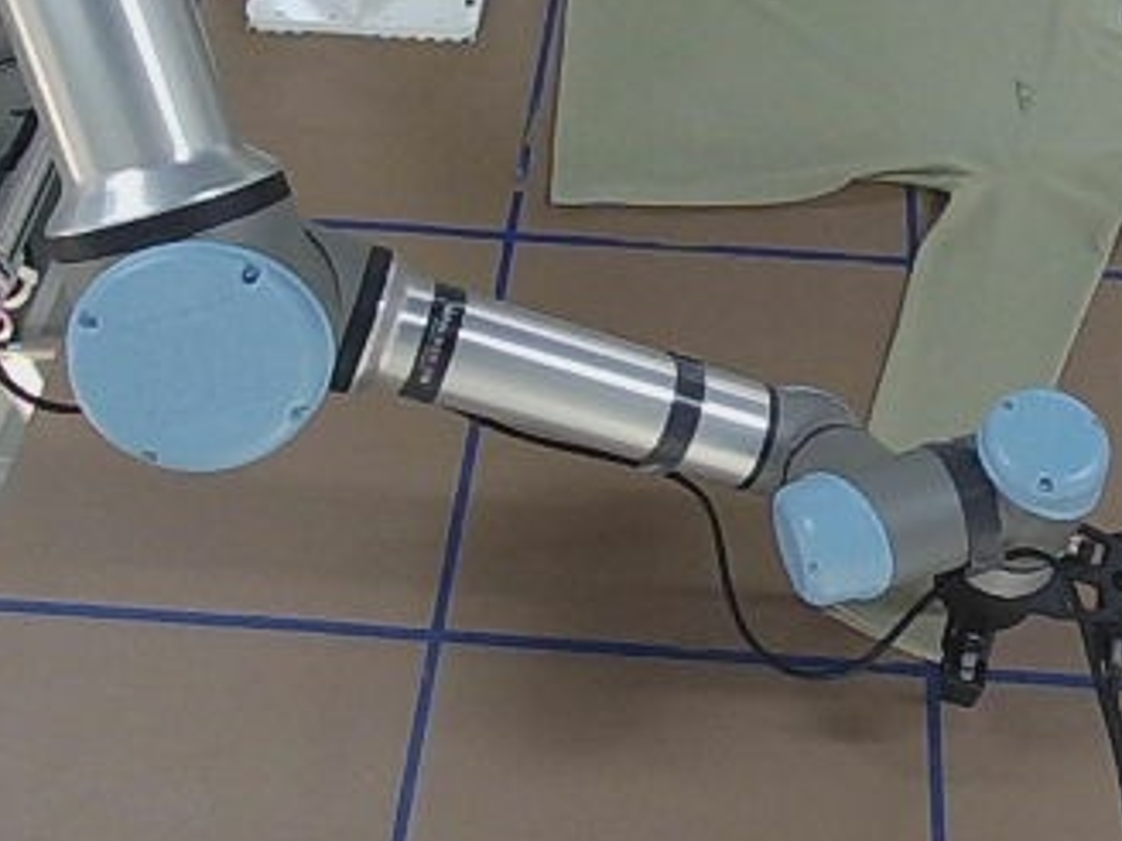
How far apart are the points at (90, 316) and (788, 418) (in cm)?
44.0
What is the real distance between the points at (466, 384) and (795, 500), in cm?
21.5
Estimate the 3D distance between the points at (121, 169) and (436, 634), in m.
0.56
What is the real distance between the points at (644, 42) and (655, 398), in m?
0.69
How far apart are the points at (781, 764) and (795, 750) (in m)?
0.02
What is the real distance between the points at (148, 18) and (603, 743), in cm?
64.2
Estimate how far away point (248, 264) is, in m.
0.59
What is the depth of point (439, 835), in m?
0.94
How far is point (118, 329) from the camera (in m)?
0.57
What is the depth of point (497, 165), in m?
1.31
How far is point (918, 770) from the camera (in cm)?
96.1
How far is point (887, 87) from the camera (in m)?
1.36
